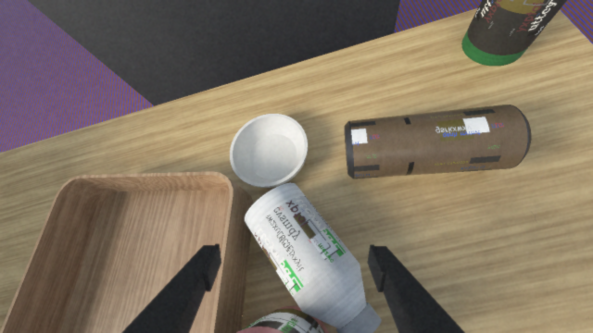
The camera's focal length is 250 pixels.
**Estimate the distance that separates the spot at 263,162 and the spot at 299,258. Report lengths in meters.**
~0.12 metres

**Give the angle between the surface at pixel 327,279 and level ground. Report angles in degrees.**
~7°

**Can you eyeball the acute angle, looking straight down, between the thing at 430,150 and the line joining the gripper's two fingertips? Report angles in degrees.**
~0°

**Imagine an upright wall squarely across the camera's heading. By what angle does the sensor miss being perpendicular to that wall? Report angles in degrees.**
~24°

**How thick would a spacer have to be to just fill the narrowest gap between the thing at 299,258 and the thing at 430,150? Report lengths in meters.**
~0.04 metres

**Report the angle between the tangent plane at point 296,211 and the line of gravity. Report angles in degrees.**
~59°

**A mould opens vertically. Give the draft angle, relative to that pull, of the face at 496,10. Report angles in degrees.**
~0°

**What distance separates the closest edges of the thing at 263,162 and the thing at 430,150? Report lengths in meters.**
~0.04 metres

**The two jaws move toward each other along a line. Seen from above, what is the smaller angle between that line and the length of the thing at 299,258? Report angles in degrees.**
~53°

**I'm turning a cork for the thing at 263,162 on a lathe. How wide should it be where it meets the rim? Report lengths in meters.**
~0.07 metres

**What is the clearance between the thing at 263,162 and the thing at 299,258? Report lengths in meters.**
~0.01 metres

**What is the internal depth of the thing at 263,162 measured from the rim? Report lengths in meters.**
~0.02 metres

